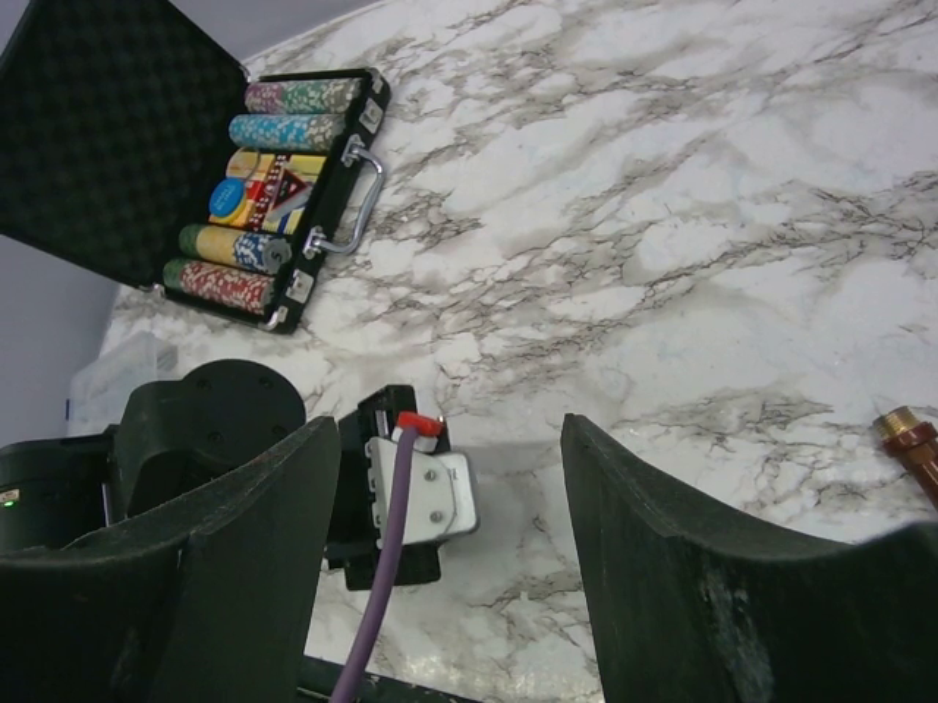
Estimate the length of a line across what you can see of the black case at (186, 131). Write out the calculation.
Real span ≈ 29.7 cm
Endpoints: (135, 285), (216, 44)
Apparent span = √((216 − 135)² + (285 − 44)²) = 254 px
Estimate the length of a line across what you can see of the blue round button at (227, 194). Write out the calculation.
Real span ≈ 4.7 cm
Endpoints: (217, 215), (236, 179)
Apparent span = √((236 − 217)² + (215 − 179)²) = 41 px
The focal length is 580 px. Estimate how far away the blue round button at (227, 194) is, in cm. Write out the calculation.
Distance from the camera = focal length × real span / apparent span = 580 × 4.7 / 41 = 66.5 cm
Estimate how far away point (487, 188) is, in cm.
52.9
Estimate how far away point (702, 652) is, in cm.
6.3
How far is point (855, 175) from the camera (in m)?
0.385
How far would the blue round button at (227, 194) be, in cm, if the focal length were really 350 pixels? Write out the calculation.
Distance from the camera = focal length × real span / apparent span = 350 × 4.7 / 41 = 40.1 cm
